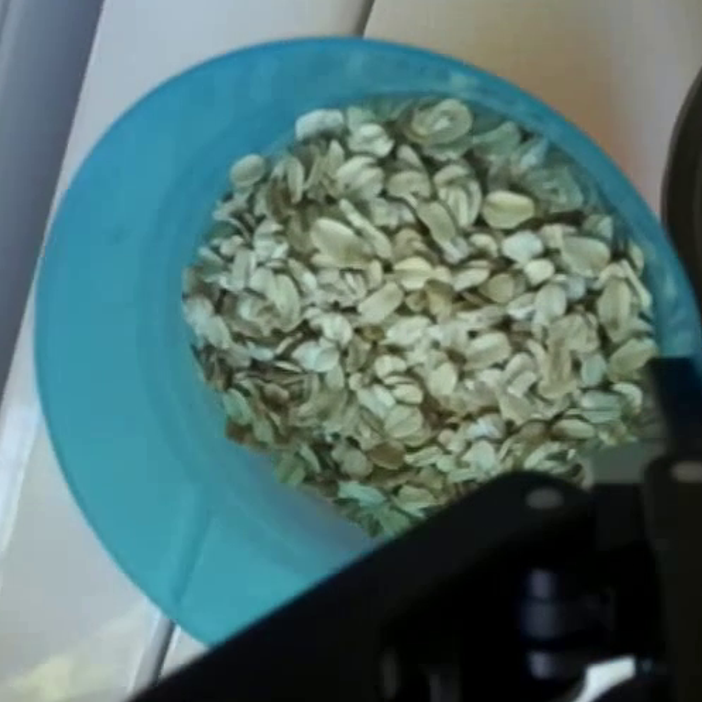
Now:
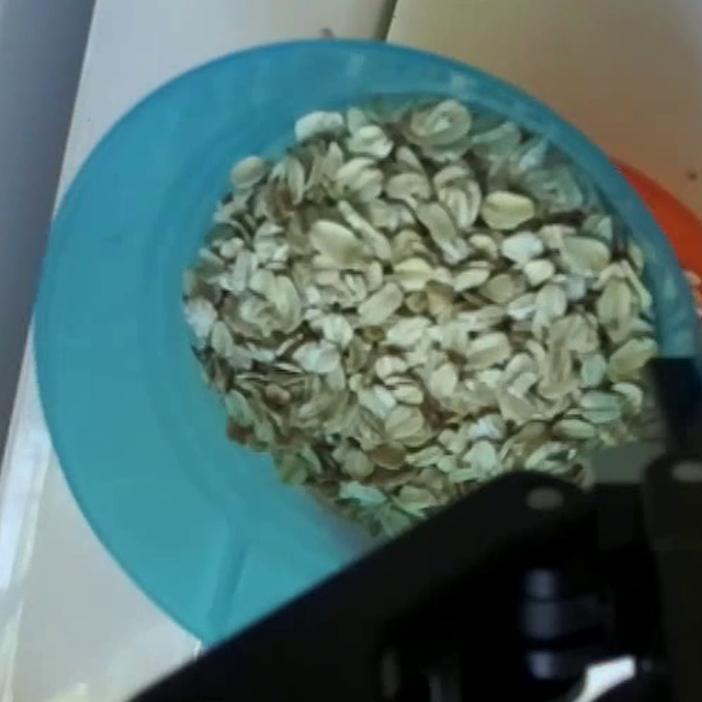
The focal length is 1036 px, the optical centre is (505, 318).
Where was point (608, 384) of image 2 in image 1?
moved
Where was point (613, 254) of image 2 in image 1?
moved
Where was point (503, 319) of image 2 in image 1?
moved
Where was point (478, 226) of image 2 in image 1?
moved
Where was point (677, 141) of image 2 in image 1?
hidden
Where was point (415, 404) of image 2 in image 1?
moved
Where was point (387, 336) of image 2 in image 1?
moved
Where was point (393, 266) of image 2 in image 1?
moved
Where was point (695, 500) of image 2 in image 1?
on the gripper
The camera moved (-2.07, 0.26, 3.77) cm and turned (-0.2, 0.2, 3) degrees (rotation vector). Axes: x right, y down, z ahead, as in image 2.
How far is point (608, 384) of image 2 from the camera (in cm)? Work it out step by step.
Match in image 1: it moved, so can't triangulate
Depth ≈ 18.8 cm
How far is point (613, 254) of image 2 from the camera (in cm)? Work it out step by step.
Match in image 1: it moved, so can't triangulate
Depth ≈ 18.2 cm
